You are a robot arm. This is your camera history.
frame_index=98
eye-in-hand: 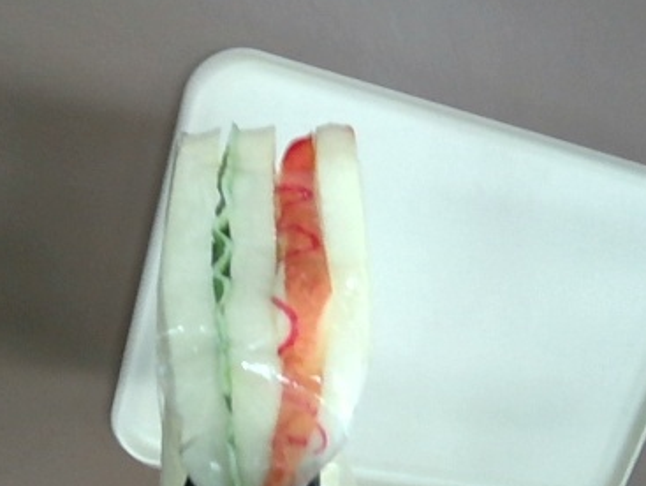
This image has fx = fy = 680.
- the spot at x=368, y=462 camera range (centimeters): 48
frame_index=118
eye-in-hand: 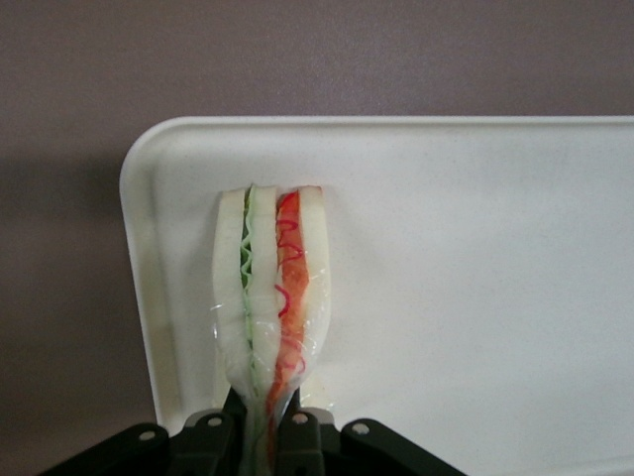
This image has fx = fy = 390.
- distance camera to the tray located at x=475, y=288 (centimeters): 23
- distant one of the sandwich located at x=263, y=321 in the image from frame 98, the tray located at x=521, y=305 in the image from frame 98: tray
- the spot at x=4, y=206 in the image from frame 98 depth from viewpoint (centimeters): 39
